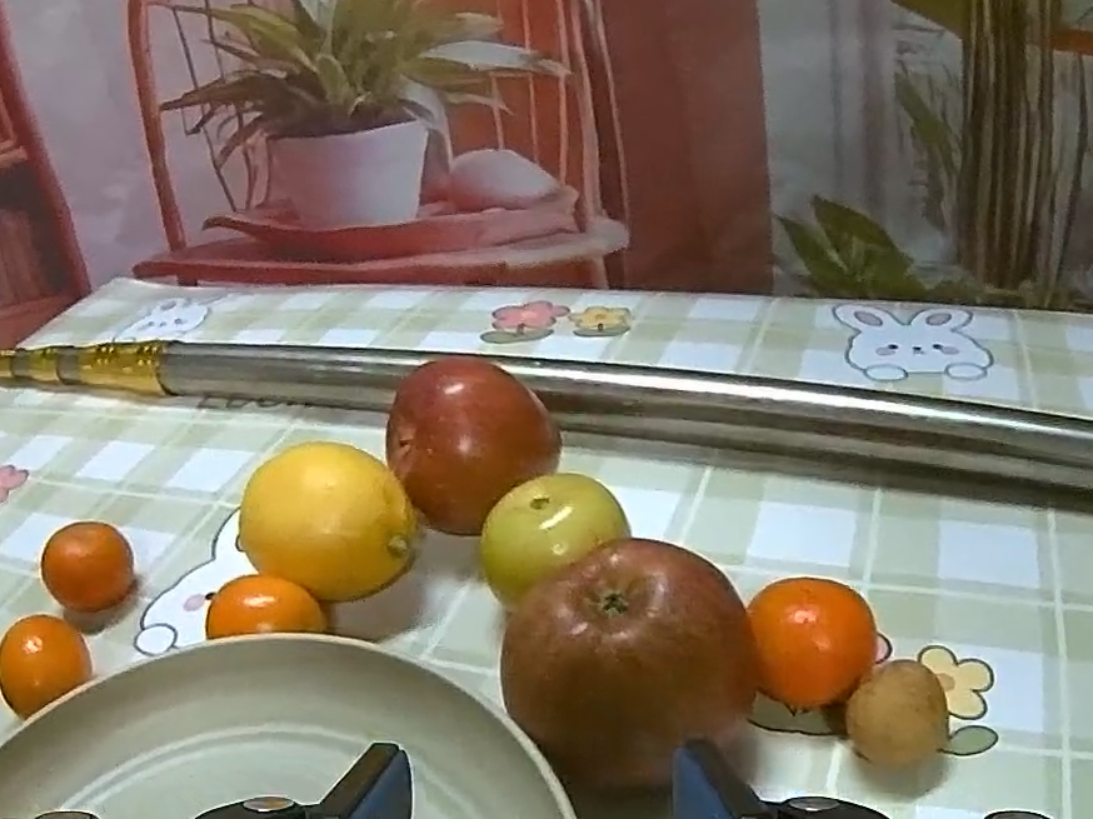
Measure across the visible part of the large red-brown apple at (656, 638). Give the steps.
Physical size ≈ 6.2 cm
Endpoints: (532, 738), (728, 581)
Size in the image = sqrt((728 - 532)^2 + (738 - 581)^2) = 251 px
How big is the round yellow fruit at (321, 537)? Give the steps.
Physical size ≈ 4.8 cm
Endpoints: (299, 584), (362, 451)
Size in the image = sqrt((362 - 299)^2 + (584 - 451)^2) = 147 px
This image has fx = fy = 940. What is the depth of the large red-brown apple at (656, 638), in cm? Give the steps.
Distance = focal length * physical size / size in the image = 940 * 6.2 / 251 = 23.2 cm
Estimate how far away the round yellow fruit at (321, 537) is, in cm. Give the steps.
Distance = focal length * physical size / size in the image = 940 * 4.8 / 147 = 30.7 cm
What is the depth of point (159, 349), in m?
0.470
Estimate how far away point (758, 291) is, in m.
0.689
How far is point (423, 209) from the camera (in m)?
0.714
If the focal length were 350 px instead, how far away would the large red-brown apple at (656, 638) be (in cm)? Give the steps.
Distance = focal length * physical size / size in the image = 350 * 6.2 / 251 = 8.6 cm
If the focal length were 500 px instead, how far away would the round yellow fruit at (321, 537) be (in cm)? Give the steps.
Distance = focal length * physical size / size in the image = 500 * 4.8 / 147 = 16.3 cm
